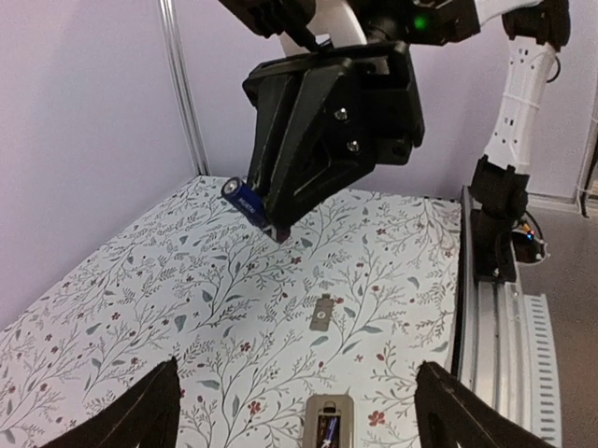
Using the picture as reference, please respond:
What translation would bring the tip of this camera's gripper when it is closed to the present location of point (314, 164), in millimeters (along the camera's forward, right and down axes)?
(69, 9, -80)

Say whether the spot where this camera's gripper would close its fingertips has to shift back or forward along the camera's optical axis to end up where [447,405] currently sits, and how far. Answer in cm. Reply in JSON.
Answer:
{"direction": "back", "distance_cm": 2.4}

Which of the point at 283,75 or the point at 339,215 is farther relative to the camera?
the point at 339,215

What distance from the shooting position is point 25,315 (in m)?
0.450

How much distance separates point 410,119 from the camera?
6.07 inches

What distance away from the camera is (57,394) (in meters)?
0.313

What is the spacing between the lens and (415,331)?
366 mm

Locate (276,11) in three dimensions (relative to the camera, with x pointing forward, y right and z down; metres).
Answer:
(0.121, -0.009, -0.093)

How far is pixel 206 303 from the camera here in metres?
0.456

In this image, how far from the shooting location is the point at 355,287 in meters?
0.451

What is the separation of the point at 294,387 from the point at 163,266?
34.6 cm

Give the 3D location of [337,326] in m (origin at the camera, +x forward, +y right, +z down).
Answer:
(0.394, 0.053, 0.137)

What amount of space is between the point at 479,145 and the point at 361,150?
22.80 inches

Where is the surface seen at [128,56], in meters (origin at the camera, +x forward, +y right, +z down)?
(0.635, -0.412, -0.401)

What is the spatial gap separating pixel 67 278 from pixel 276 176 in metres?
0.634

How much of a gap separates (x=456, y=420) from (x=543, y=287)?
455mm

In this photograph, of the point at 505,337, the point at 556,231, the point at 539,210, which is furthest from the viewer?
the point at 539,210

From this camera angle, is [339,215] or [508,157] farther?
[339,215]

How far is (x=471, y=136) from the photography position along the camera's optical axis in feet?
1.954

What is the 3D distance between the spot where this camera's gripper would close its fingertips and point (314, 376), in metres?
0.273

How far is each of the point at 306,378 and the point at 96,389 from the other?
281 millimetres

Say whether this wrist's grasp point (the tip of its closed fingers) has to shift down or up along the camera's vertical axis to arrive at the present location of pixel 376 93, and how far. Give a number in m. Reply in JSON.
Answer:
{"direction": "up", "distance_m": 0.115}

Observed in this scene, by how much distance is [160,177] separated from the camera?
0.804m

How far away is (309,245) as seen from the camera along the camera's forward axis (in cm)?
55.1

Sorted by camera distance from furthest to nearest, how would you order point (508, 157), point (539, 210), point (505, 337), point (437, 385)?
point (539, 210) → point (508, 157) → point (505, 337) → point (437, 385)

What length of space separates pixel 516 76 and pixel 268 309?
1.575ft
